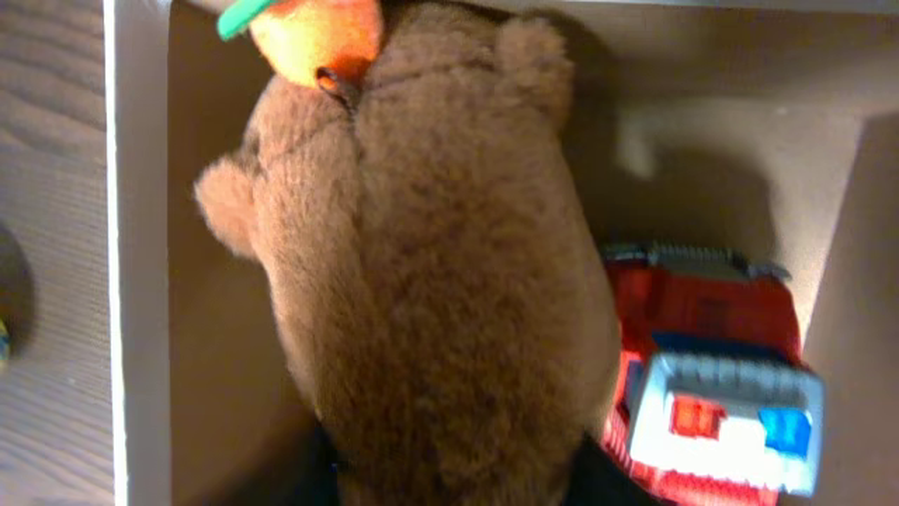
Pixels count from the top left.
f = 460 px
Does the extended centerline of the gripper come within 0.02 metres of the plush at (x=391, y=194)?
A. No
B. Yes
A

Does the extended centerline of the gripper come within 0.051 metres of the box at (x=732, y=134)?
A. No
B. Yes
A

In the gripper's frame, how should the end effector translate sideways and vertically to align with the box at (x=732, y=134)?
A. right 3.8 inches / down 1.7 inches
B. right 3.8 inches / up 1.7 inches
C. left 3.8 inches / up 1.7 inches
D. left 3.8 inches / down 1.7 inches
B

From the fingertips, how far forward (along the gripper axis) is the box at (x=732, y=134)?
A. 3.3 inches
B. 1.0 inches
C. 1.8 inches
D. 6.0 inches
A

